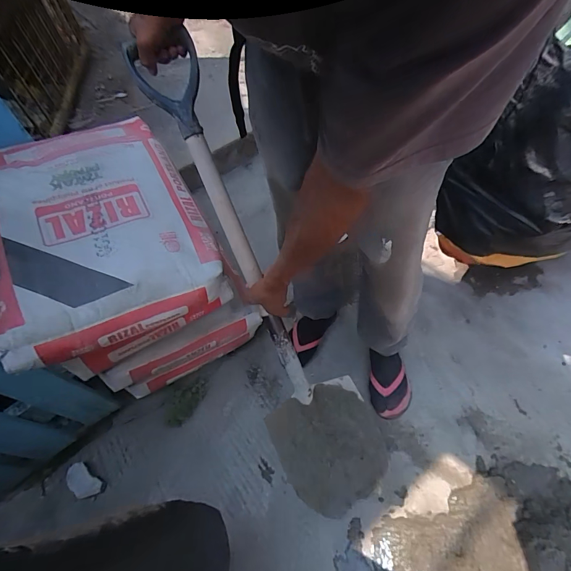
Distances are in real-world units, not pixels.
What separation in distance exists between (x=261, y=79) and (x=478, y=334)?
3.143ft

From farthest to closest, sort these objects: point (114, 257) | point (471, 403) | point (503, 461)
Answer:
point (471, 403) > point (503, 461) > point (114, 257)

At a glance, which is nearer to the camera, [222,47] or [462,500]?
[462,500]

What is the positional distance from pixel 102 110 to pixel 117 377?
1478mm

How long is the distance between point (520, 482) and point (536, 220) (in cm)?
62.7

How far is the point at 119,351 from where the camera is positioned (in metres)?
0.765

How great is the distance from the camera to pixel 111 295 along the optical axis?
66.4 centimetres

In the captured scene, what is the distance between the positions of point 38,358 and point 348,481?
2.204 ft

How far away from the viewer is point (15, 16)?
53.55 inches

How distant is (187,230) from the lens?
753mm

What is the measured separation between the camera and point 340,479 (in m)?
0.784

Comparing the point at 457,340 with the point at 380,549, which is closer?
the point at 380,549

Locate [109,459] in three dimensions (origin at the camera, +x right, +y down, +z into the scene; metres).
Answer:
(-0.509, 0.502, 1.016)

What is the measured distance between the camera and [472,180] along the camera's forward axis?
73.5 centimetres

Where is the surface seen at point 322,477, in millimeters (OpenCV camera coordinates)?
(81, 423, 773)

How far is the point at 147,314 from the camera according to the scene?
68.8 centimetres

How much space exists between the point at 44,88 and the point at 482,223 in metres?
1.747

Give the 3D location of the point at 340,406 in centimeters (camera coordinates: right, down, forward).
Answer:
(12.8, 27.9, 81.4)

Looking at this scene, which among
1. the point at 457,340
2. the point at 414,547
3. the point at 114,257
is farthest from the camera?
the point at 457,340

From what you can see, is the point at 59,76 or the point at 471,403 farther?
the point at 59,76

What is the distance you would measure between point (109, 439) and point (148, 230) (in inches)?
27.69

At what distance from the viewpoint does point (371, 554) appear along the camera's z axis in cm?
80.2

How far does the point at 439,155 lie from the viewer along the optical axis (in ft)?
0.990
